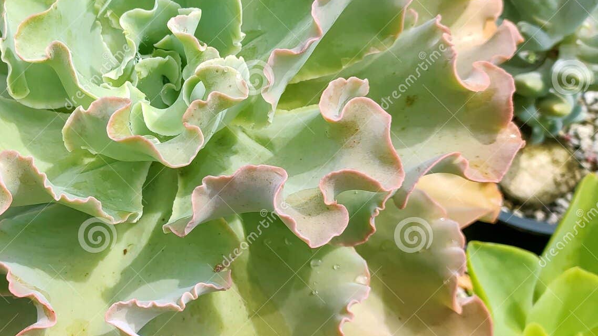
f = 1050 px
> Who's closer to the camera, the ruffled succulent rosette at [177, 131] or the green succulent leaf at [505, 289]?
the ruffled succulent rosette
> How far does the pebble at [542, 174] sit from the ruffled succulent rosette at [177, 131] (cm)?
approximately 24.0 cm
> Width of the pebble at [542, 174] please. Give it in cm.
approximately 3.2 cm
